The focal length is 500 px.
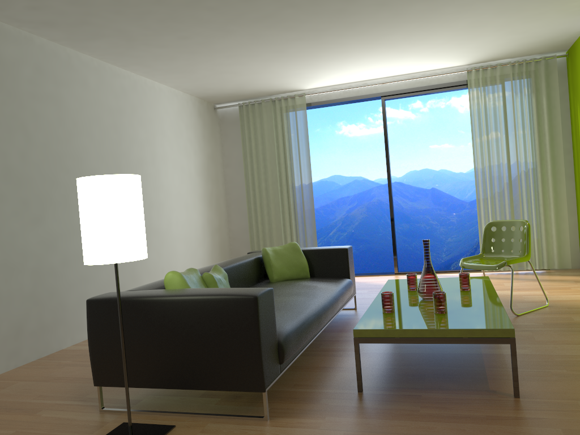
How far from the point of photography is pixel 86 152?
4676mm

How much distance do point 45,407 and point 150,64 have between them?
140 inches

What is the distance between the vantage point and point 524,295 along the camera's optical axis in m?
4.87

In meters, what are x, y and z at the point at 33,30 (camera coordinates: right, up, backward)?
(-2.09, 1.52, -4.09)

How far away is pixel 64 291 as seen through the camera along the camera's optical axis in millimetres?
4292

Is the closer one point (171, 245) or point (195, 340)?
point (195, 340)

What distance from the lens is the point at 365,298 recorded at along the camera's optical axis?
211 inches

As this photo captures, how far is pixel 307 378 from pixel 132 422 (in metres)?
1.02

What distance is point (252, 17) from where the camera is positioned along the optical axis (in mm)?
4177

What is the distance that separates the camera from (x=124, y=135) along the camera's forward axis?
17.2ft

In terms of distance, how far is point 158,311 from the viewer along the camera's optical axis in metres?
2.59

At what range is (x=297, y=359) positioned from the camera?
3.41m

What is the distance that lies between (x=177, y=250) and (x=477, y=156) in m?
3.92

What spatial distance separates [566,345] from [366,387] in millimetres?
1442

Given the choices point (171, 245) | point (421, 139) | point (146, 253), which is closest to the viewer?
point (146, 253)

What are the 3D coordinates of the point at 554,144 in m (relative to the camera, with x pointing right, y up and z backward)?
(3.20, 0.88, -6.06)

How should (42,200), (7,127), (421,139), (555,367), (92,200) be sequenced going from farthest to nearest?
1. (421,139)
2. (42,200)
3. (7,127)
4. (555,367)
5. (92,200)

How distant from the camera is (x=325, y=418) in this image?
244 centimetres

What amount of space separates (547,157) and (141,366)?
5425mm

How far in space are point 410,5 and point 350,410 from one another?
3301mm

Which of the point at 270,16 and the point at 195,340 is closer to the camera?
the point at 195,340

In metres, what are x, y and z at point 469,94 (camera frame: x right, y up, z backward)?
(2.27, 1.56, -6.35)

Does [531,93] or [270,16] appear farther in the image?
[531,93]
